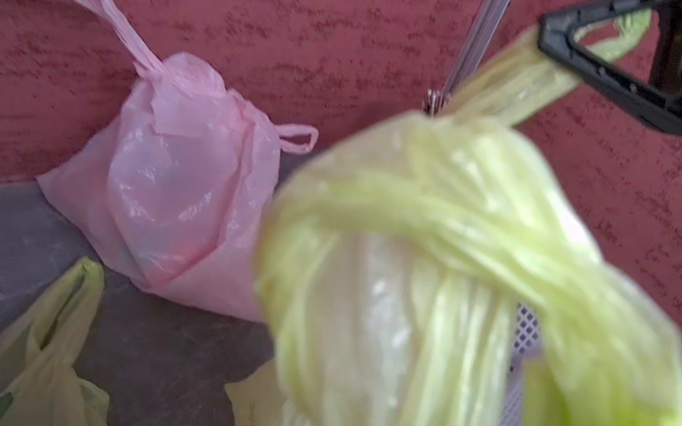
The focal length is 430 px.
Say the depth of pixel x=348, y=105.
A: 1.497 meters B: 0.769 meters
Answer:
B: 0.769 meters
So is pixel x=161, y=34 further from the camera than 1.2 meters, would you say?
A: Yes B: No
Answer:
B: No
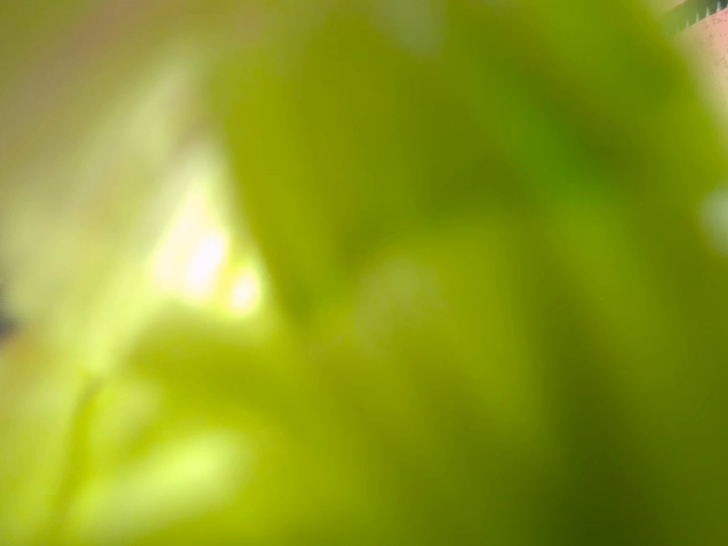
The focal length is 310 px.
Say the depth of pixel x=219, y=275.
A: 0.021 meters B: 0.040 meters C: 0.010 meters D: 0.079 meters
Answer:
B: 0.040 meters
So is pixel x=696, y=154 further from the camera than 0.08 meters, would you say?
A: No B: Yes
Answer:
A: No
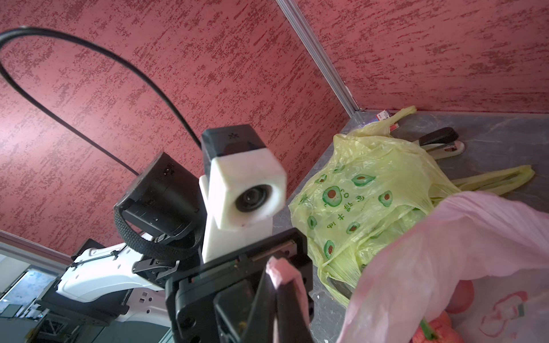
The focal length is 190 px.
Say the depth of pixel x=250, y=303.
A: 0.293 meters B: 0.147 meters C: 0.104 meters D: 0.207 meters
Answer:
C: 0.104 meters
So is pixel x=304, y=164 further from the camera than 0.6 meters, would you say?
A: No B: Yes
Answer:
B: Yes
